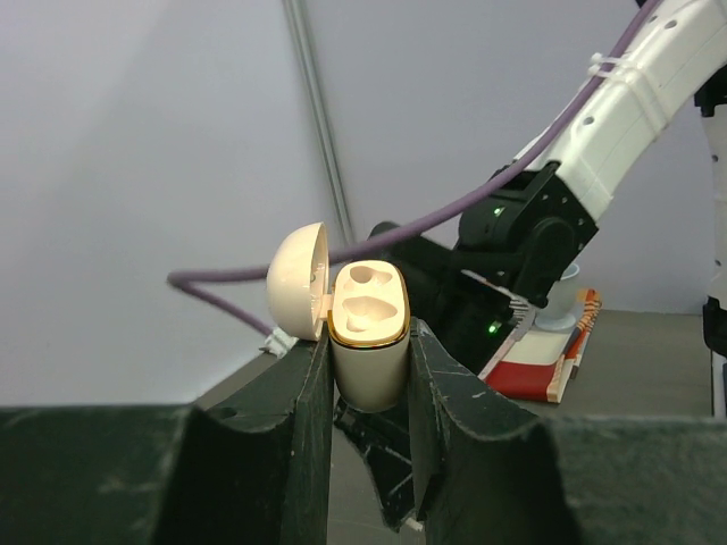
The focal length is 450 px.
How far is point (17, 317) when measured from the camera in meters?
0.58

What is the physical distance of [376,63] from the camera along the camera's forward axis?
0.90m

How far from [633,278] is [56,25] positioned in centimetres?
96.9

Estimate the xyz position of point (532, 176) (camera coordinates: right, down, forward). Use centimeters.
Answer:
(11.1, -6.6, 30.3)

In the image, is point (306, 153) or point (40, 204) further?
point (306, 153)

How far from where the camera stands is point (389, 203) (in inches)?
39.67

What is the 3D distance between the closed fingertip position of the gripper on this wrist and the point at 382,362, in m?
0.03

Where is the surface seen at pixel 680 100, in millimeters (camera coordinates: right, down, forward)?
(213, -118, 299)

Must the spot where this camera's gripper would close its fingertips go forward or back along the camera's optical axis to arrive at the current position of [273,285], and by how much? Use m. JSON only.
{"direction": "back", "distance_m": 0.032}

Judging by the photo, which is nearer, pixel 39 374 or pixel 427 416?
pixel 427 416

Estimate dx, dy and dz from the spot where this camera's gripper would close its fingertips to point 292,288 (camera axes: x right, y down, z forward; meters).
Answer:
(-0.021, -0.015, -0.034)

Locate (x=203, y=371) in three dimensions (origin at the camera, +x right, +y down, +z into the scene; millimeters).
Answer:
(-300, 179, 801)

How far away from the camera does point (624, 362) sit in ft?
2.01

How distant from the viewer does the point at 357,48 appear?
0.91m

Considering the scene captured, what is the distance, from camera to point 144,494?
1.25 inches

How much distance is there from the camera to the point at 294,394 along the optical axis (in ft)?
0.28

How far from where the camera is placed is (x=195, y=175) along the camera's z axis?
2.552 feet

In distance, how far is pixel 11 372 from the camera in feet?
1.88

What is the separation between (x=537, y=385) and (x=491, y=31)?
0.59 metres

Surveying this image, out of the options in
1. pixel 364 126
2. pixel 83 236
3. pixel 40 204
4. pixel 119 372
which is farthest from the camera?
pixel 364 126

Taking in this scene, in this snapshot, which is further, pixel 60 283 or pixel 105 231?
pixel 105 231

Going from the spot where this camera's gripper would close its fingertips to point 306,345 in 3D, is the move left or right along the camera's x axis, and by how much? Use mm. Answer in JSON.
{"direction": "left", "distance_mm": 18}

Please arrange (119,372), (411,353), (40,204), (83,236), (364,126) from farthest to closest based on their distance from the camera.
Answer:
(364,126) > (119,372) > (83,236) > (40,204) > (411,353)

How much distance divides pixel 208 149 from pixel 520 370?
0.64 metres

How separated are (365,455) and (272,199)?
679 mm

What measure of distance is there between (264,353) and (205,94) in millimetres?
490

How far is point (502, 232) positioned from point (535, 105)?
580 millimetres
